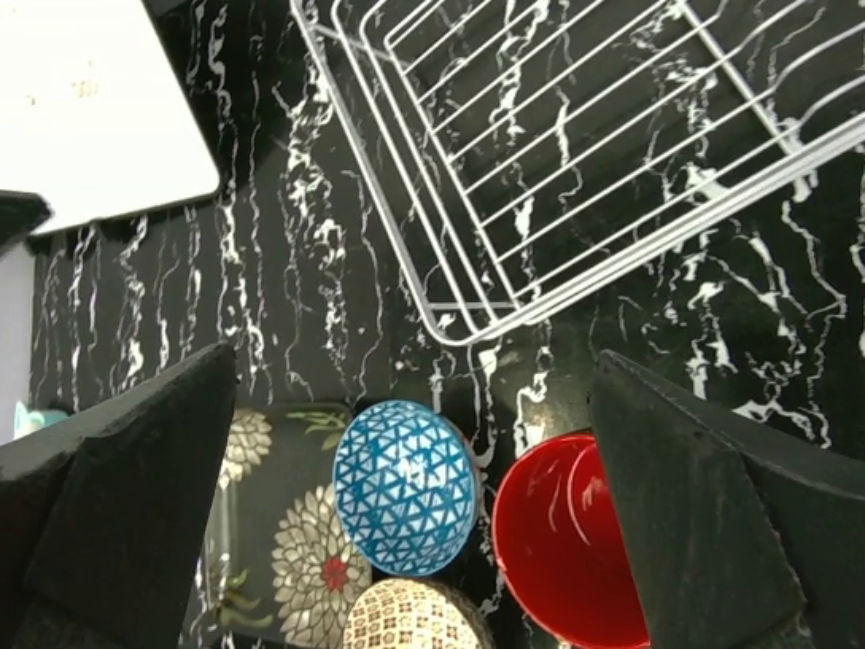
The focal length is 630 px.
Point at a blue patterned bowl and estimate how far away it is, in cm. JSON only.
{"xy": [404, 476], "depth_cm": 44.6}
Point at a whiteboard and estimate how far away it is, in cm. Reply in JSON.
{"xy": [31, 53], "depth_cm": 64.0}
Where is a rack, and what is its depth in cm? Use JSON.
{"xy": [568, 78], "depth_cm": 45.6}
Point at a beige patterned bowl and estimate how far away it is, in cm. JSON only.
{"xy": [404, 617], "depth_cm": 40.7}
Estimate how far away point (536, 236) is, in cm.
45.6
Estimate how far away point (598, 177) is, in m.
0.44
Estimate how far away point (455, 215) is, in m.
0.49
